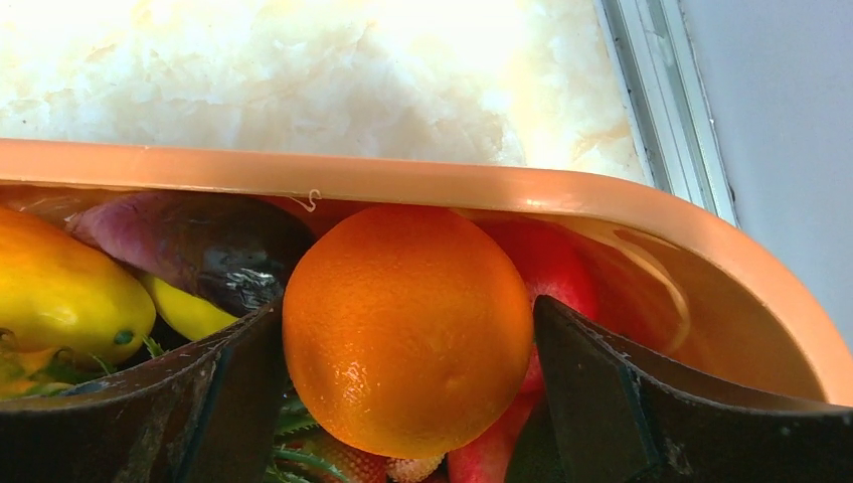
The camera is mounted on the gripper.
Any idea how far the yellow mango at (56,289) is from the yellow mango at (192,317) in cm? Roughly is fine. 5
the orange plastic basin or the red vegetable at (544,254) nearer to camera orange plastic basin
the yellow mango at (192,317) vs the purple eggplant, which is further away yellow mango
